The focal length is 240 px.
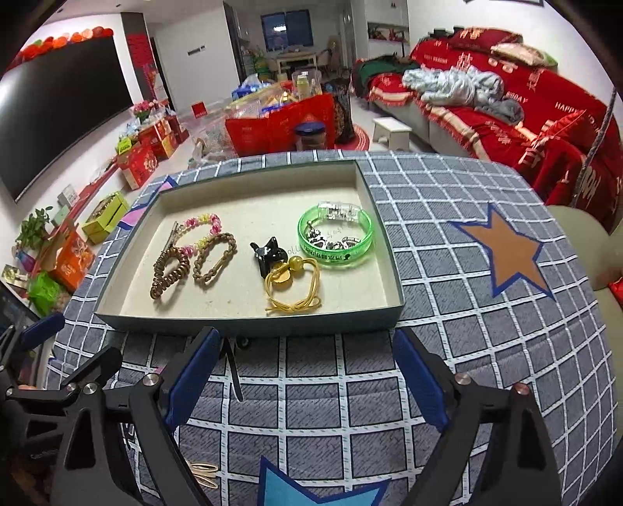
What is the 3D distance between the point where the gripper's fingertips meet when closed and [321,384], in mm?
54

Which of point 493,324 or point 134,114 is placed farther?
point 134,114

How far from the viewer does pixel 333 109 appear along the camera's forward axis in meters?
0.635

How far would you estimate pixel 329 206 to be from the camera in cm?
24.7

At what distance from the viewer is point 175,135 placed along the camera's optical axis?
2.103m

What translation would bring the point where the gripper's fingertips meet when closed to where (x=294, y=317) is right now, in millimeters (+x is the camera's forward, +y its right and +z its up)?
(23, -8, 4)

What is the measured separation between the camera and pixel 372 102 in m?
2.283

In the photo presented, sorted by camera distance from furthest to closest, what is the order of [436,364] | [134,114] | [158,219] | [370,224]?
[134,114], [158,219], [370,224], [436,364]

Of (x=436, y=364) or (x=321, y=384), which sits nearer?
(x=436, y=364)

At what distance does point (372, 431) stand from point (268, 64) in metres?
6.240

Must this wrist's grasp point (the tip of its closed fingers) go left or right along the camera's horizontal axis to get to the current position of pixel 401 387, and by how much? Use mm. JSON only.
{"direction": "right", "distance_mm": 67}

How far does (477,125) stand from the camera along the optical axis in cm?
74.0

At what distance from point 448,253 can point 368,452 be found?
19.3 centimetres

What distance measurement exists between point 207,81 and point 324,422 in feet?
16.233

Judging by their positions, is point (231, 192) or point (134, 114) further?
point (134, 114)

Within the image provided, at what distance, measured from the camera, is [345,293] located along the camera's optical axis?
197 millimetres

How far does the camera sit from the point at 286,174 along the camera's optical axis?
0.290 m

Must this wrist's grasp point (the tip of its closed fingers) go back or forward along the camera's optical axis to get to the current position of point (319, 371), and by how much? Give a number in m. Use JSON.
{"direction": "forward", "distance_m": 0.031}

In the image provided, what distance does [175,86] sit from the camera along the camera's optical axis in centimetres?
298.7

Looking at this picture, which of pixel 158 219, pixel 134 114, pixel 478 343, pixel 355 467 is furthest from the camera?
pixel 134 114

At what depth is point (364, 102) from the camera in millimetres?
2359

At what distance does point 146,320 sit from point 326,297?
155 millimetres

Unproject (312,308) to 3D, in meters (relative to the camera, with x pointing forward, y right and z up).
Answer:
(0.189, 0.006, -0.033)

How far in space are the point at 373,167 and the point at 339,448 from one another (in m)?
0.344

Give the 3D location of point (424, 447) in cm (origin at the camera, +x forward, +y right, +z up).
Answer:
(11.3, 8.1, -12.3)

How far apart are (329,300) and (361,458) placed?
0.126m

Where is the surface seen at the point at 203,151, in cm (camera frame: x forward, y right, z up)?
(70.1, -34.8, 39.4)
